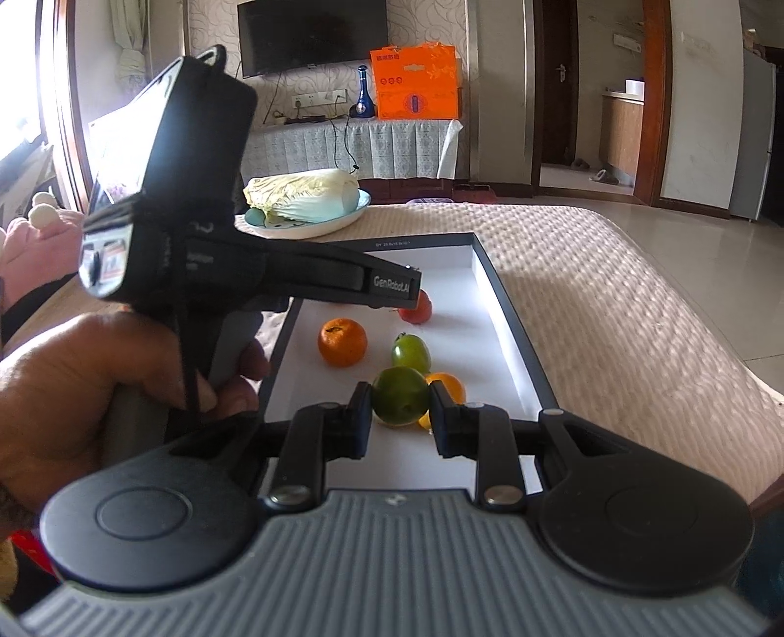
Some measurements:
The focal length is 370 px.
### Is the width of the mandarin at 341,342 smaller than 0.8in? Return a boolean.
False

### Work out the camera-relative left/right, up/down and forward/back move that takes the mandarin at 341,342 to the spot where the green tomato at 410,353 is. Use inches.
Right 2.0in, then down 0.3in, then back 0.4in.

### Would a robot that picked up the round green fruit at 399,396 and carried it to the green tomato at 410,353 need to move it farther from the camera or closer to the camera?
Farther.

